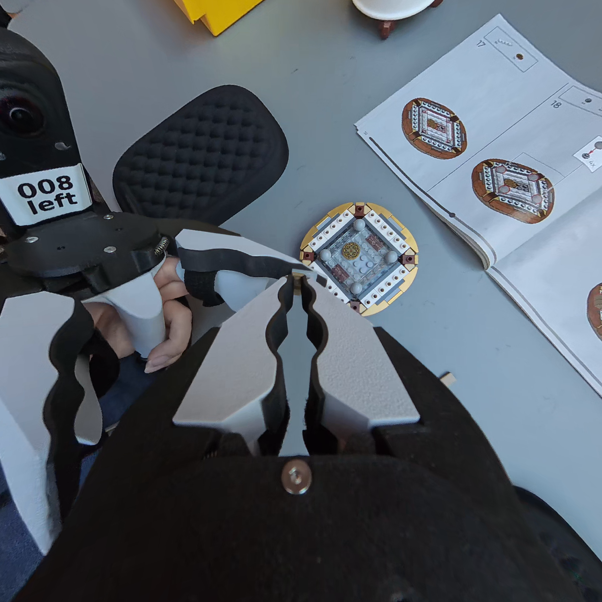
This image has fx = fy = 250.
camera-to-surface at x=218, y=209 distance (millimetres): 251
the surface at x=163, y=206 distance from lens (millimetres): 255
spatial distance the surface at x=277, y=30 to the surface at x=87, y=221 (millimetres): 303
